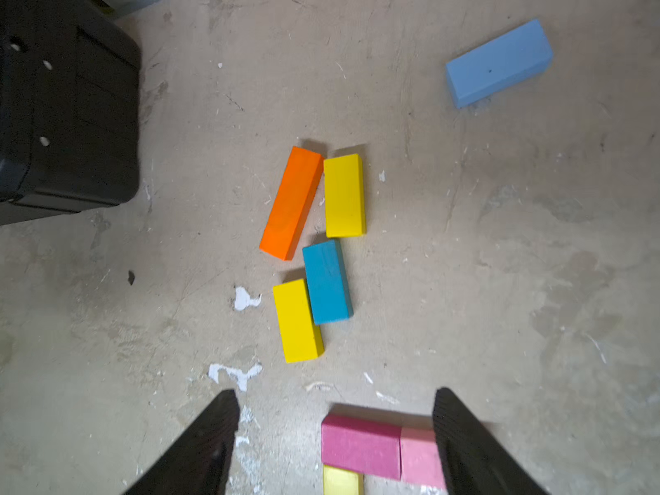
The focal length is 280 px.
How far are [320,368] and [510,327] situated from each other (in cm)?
14.6

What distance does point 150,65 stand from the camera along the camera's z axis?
0.329 meters

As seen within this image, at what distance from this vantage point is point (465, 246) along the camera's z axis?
203mm

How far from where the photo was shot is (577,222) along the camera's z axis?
182 millimetres

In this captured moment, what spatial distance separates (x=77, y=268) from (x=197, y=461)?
1.307 feet

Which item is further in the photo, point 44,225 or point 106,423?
point 44,225

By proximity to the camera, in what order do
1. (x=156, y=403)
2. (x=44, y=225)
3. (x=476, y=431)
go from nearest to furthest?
(x=476, y=431), (x=156, y=403), (x=44, y=225)

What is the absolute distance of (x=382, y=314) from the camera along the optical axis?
0.220 meters

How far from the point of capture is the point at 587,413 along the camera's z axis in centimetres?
17.5

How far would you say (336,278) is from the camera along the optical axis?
0.718 ft

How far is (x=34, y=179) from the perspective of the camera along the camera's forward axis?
228 mm

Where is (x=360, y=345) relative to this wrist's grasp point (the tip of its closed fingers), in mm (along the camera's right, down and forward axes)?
(23, 24, 129)

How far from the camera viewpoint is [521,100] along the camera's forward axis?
197 millimetres

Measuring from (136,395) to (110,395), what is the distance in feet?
0.136

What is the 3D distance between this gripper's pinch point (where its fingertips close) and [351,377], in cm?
14.0

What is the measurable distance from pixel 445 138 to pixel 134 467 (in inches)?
16.87

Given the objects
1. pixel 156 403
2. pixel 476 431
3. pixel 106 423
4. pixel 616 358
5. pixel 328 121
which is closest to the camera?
pixel 476 431

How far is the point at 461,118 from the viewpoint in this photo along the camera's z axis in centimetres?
21.0

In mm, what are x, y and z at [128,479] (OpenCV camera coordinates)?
(-216, 232, 301)

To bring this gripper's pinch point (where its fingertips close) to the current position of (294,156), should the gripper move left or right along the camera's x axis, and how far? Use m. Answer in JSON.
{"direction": "left", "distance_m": 0.032}

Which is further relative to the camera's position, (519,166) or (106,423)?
(106,423)

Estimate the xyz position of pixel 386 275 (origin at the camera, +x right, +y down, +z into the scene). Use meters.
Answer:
(0.045, 0.021, 0.221)

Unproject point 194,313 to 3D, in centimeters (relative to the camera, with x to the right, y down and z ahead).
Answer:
(-13.7, 6.2, 28.4)

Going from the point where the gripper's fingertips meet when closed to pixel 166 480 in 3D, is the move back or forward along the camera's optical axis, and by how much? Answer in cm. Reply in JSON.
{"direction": "back", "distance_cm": 3.4}

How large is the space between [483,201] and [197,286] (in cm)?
26.8

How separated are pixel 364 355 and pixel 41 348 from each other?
0.428 meters

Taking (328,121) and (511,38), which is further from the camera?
(328,121)
